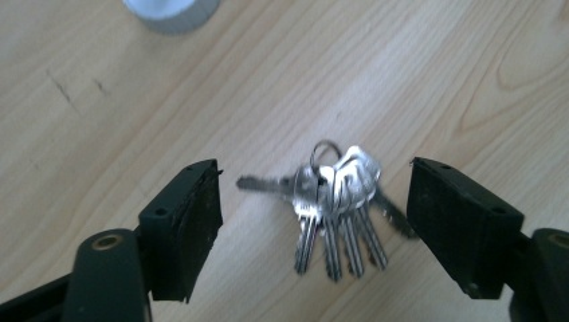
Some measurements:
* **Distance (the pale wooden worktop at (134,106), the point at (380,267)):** 16 centimetres
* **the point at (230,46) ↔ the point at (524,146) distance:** 16 centimetres
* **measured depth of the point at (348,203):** 14 centimetres
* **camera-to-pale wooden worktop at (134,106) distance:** 17 centimetres
